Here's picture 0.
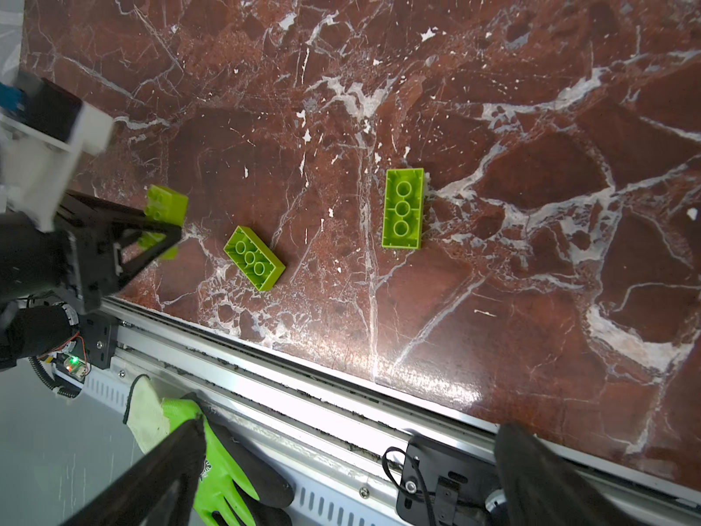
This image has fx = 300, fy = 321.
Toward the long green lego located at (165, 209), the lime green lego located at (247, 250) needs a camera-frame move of 7.1 cm to the left, 3.7 cm up and 2.6 cm back.
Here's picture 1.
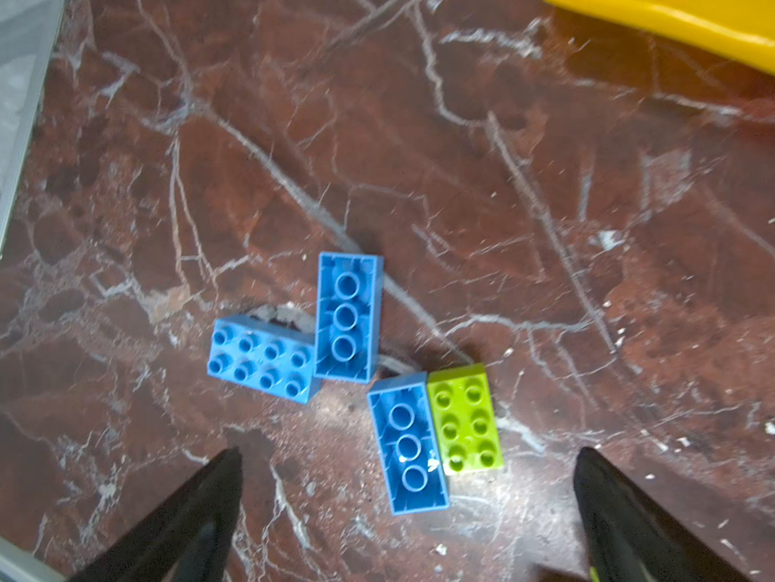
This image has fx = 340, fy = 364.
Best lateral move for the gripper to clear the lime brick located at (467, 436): left.
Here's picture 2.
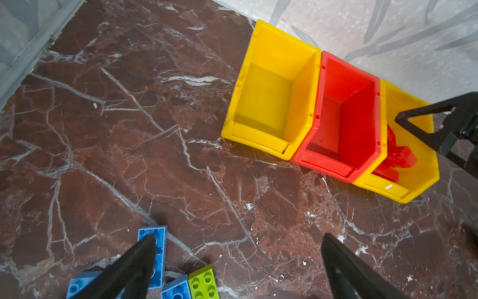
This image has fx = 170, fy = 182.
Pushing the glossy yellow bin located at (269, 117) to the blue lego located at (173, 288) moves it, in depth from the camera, closer
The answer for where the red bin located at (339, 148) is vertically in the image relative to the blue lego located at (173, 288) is up.
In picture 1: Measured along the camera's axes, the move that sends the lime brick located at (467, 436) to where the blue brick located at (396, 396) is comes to 3.8 cm to the left, 1.7 cm up and 0.7 cm forward.
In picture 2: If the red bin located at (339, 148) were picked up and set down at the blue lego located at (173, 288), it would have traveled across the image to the left.
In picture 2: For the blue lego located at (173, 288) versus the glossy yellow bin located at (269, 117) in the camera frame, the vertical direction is down.
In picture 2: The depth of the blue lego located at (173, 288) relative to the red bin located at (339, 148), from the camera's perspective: closer.
